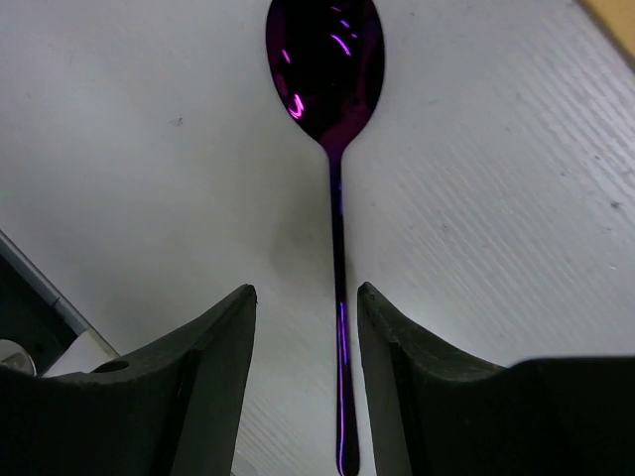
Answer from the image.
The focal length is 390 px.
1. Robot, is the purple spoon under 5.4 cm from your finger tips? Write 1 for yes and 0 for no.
0
